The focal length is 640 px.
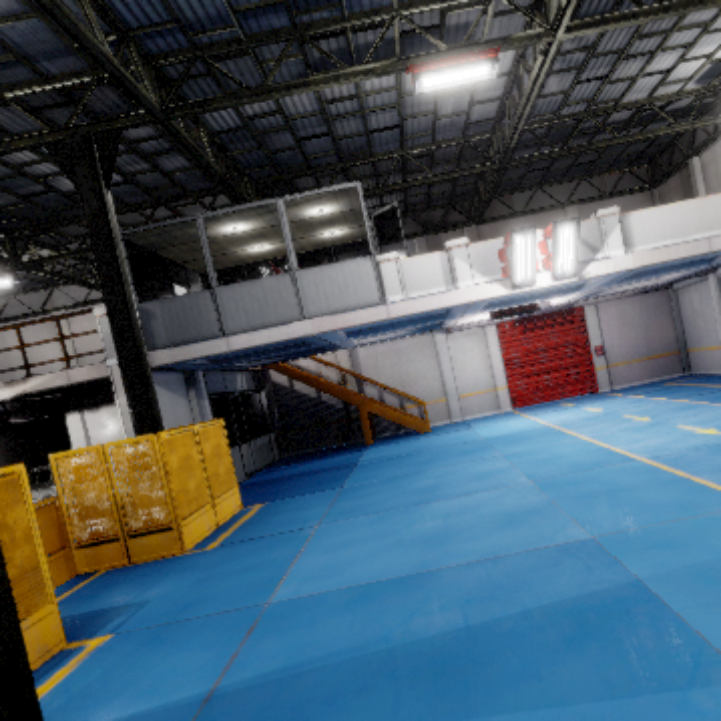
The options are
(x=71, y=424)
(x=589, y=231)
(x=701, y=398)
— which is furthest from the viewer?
(x=71, y=424)

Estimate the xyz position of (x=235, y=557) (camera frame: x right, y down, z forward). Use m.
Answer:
(-2.02, 3.27, 10.56)

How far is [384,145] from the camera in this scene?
64.5 ft

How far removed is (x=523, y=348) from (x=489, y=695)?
23900 mm

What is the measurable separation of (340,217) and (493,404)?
12116 millimetres

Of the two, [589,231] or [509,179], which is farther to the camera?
[509,179]

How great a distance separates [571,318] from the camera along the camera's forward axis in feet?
88.9

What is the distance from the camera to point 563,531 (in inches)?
311

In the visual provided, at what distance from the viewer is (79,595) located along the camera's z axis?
10.3 m

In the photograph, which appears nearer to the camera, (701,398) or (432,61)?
(432,61)

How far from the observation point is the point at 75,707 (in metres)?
5.86

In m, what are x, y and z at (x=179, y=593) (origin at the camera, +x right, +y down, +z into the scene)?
(-2.51, 3.30, 9.06)

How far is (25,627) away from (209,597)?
6.98ft

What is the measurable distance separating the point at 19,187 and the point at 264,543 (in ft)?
41.1

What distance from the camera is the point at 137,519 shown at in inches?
471

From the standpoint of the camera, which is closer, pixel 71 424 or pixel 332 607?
pixel 332 607

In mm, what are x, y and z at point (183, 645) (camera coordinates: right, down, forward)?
(-1876, 3078, 6861)

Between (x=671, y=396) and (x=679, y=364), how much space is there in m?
7.73

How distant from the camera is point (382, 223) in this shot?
27.9 m

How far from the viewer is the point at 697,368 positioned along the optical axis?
1010 inches

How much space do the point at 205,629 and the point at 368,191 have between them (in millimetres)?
15452

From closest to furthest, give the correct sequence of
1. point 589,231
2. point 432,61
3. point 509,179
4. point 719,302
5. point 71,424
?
point 432,61, point 589,231, point 71,424, point 719,302, point 509,179

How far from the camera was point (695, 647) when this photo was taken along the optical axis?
4.30 meters
